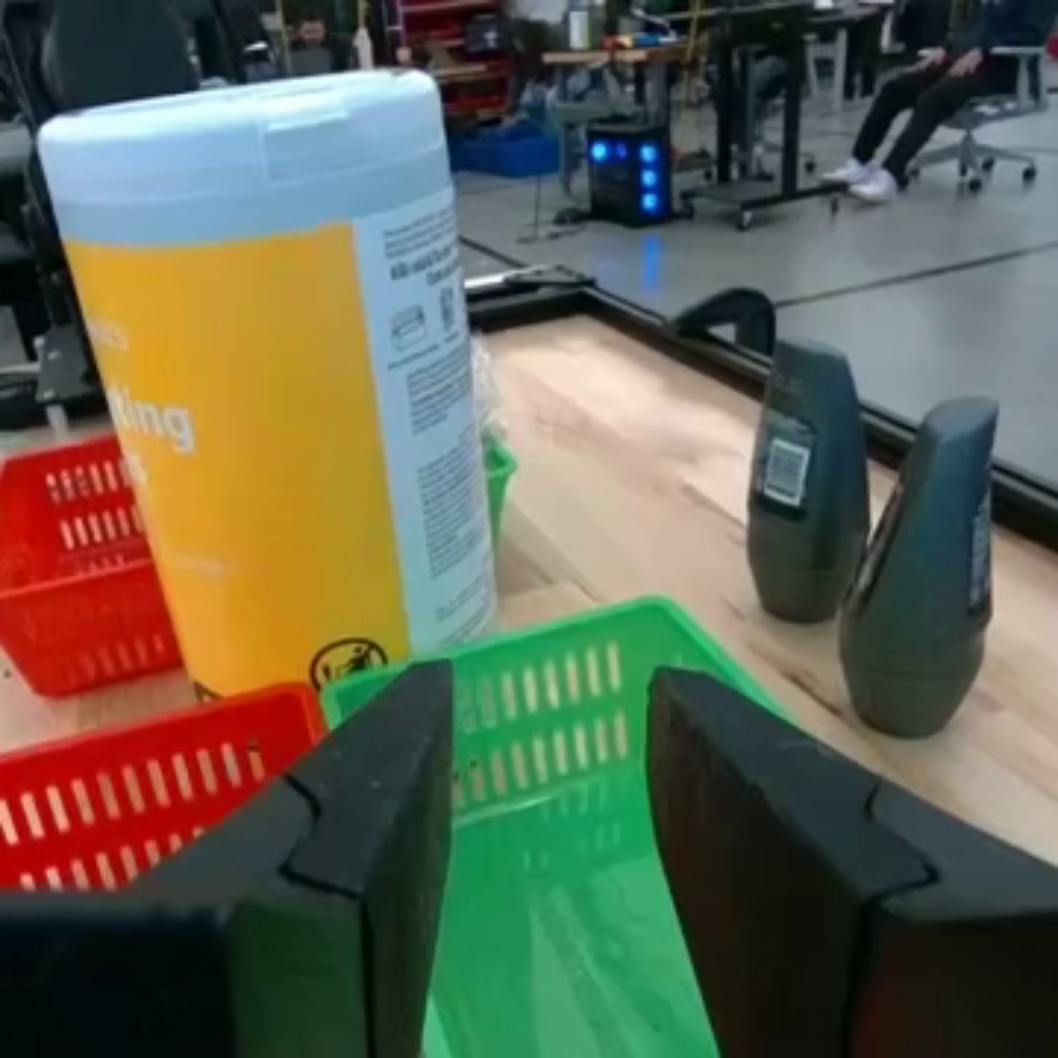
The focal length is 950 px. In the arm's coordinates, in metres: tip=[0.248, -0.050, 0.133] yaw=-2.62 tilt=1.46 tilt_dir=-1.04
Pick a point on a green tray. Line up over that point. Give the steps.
Green tray: at (559, 971)
Where the gripper would land: below the picture
Error right in the picture ≈ 0.000 m
Error up in the picture ≈ 0.081 m
Picture right, in the arm's axes = (cos(yaw), sin(yaw)) = (cos(-2.62), sin(-2.62)) = (-0.867, -0.498)
Picture up, in the arm's axes = (-sin(yaw), cos(yaw)) = (0.498, -0.867)
Move = error right × picture right + error up × picture up = 0.000 × (-0.867, -0.498) + 0.081 × (0.498, -0.867) = (0.040, -0.070) m
New position = tip + move = (0.248, -0.050) + (0.040, -0.070) = (0.288, -0.120) m
Distance to move = √(0.040² + (-0.070)²) = 0.081 m
Lined up to begin with (within 0.02 m)? 0.081 ≥ 0.02, so no
